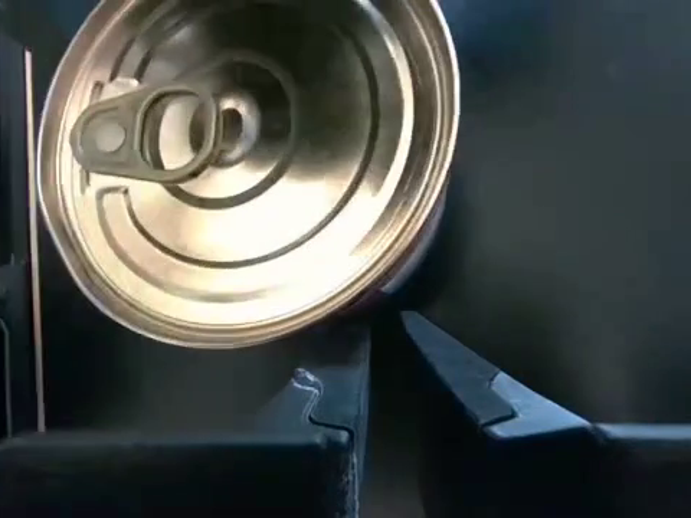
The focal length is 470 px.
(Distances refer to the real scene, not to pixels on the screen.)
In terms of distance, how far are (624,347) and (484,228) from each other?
42 millimetres

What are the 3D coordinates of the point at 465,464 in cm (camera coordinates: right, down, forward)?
(1.6, 2.8, 6.3)

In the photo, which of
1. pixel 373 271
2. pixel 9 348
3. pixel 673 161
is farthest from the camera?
pixel 9 348

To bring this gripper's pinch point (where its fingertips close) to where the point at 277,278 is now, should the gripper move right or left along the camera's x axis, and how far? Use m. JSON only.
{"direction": "left", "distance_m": 0.024}

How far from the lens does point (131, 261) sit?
9.1 centimetres

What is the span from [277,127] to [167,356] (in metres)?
0.084

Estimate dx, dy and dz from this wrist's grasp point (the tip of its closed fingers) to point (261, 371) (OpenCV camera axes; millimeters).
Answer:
(-34, 13, 21)

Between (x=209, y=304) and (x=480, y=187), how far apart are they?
0.075 meters

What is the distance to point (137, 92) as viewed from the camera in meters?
0.091

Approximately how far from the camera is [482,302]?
11.7cm

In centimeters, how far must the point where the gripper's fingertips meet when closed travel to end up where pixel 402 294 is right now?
1.8

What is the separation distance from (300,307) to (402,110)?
0.131 feet

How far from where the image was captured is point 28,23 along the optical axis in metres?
0.111

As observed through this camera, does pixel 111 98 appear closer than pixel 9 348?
Yes

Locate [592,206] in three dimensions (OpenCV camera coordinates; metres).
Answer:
(0.061, -0.013, 0.113)

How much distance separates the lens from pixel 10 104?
17.3 centimetres

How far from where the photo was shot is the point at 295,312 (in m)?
0.081

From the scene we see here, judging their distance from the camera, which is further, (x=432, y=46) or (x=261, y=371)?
(x=261, y=371)

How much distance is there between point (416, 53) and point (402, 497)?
0.101 meters

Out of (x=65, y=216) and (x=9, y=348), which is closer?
(x=65, y=216)

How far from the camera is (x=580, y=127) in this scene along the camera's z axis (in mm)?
117

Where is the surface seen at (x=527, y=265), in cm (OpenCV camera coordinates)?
(4.5, 0.2, 11.5)

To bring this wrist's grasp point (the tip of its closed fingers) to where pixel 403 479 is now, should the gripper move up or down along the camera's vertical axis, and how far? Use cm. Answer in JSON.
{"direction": "down", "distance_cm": 3.6}

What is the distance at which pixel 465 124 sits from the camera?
0.126m

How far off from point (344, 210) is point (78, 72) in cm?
6.4

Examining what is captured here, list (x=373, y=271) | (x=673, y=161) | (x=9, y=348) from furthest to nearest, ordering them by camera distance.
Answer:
(x=9, y=348)
(x=673, y=161)
(x=373, y=271)

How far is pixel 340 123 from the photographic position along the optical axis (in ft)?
0.291
